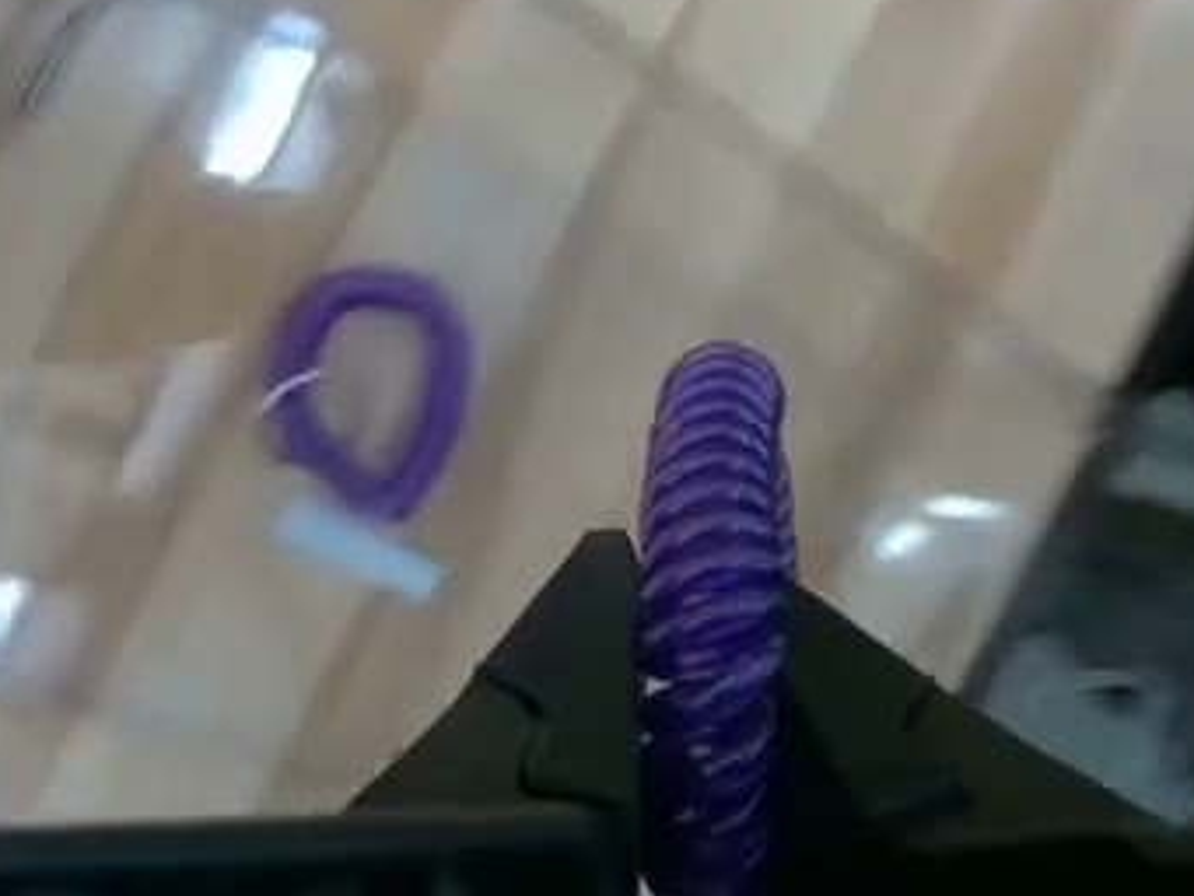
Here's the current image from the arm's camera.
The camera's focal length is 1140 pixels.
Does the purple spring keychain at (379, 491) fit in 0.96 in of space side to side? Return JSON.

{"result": false}

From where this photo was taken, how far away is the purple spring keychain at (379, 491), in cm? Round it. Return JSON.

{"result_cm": 26}

